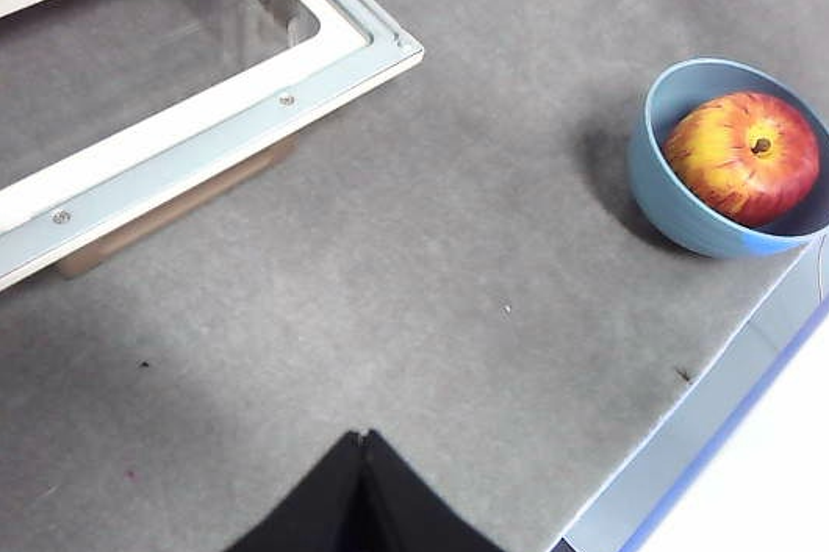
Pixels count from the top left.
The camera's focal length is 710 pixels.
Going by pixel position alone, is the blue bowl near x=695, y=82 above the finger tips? Yep
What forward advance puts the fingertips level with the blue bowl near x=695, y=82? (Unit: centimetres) 32.6 centimetres
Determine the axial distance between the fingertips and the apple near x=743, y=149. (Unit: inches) 11.1 inches
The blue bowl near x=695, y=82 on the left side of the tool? Nope
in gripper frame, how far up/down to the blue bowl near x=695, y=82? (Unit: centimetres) Up: 5.1 centimetres
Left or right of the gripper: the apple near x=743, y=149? Right
